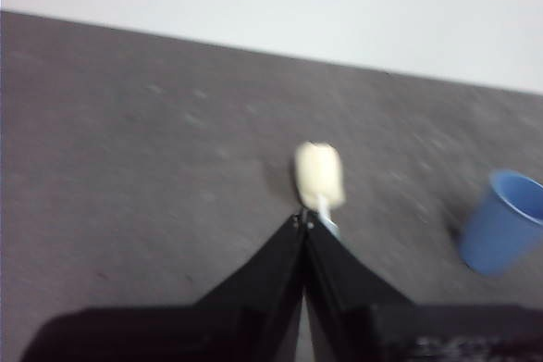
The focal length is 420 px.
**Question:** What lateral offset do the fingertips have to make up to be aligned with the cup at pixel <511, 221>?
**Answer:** 0.213 m to the right

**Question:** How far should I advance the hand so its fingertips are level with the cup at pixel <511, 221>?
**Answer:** roughly 0.262 m

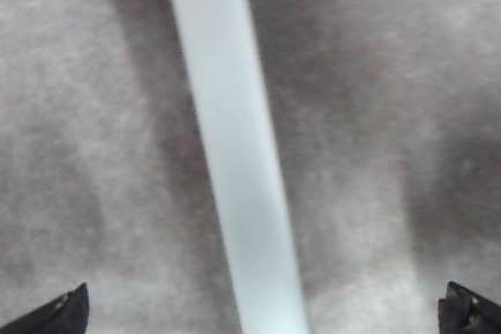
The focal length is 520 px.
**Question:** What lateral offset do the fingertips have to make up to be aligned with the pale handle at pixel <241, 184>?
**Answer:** 0.007 m to the left

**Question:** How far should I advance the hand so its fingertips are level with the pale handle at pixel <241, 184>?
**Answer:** roughly 0.023 m

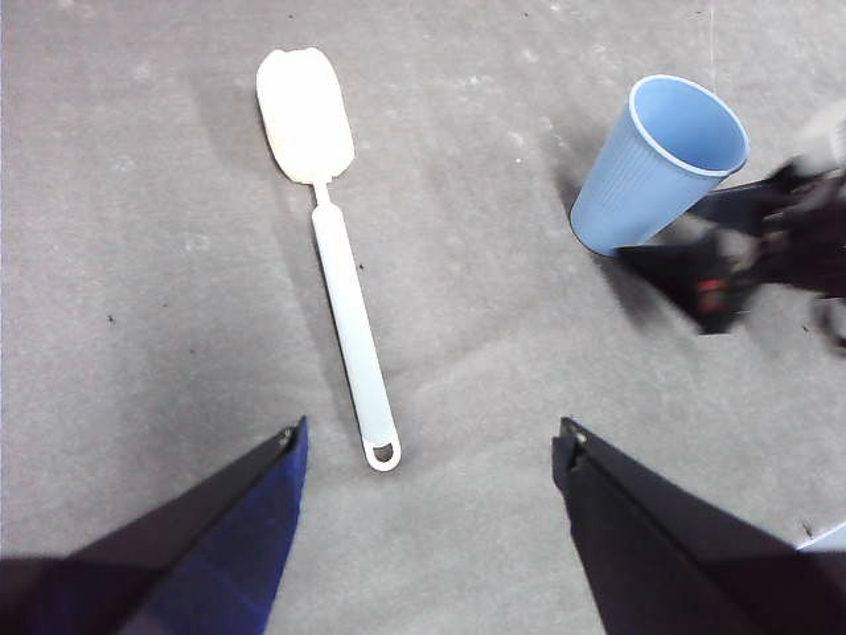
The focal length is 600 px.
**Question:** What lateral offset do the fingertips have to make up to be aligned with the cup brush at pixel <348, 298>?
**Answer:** 0.050 m to the left

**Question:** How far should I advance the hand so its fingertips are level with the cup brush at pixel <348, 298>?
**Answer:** roughly 0.218 m

